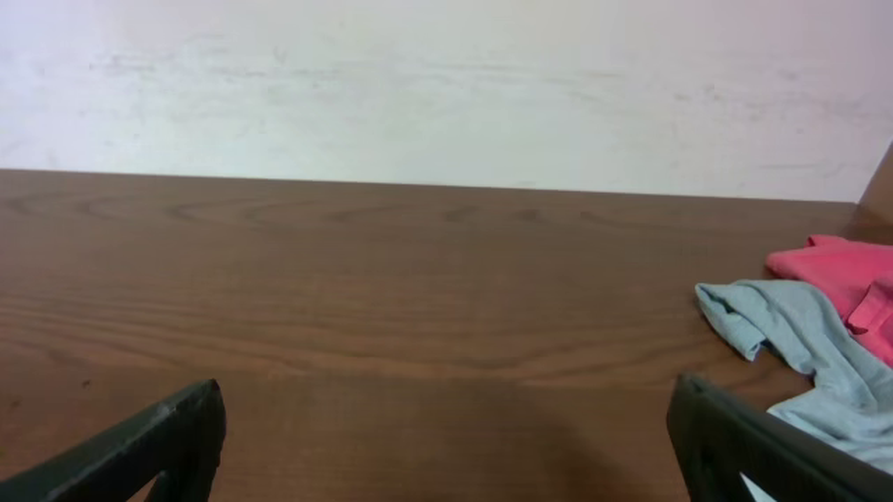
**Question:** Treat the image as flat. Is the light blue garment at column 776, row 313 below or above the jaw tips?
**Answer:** In the image, the light blue garment at column 776, row 313 is above the jaw tips.

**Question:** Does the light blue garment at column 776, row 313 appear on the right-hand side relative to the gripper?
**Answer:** Yes.

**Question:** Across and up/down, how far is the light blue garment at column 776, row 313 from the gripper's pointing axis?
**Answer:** Move 0.261 m to the right and 0.121 m down.

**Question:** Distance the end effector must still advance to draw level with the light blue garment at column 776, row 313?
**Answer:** I'd say 0.229 m.

